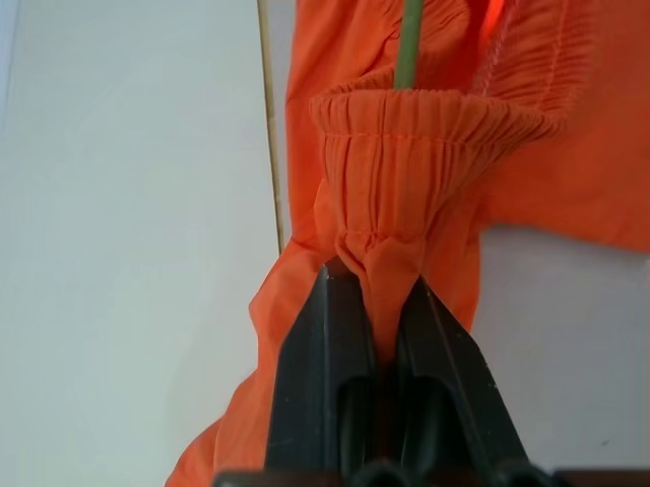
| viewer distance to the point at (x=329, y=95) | 0.068 m |
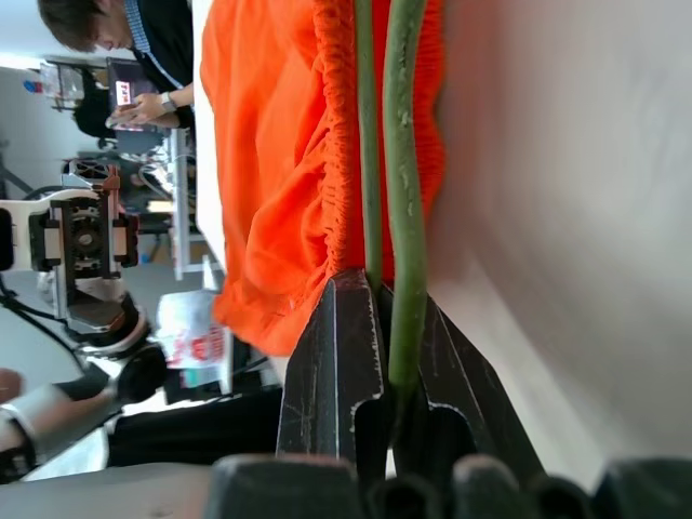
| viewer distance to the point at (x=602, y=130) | 0.083 m |
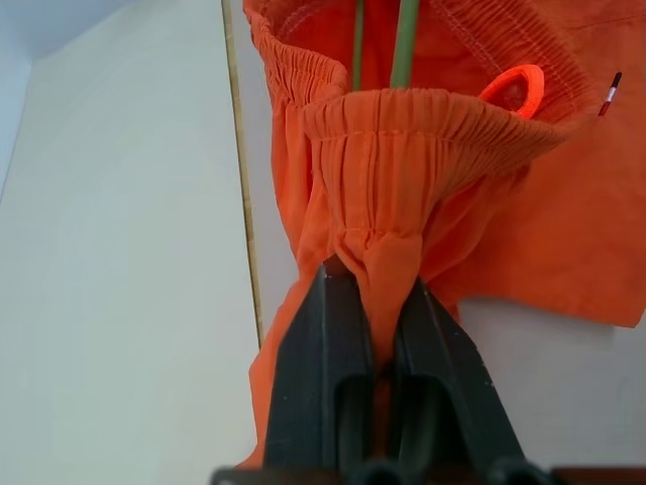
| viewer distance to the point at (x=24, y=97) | 0.633 m |
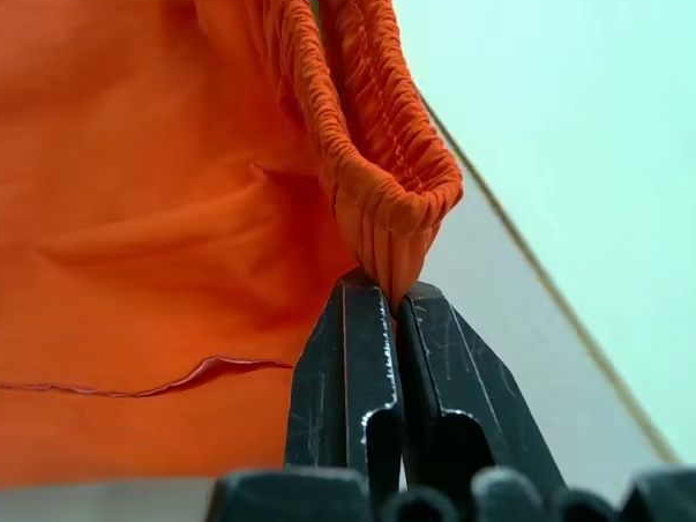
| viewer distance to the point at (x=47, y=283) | 0.145 m |
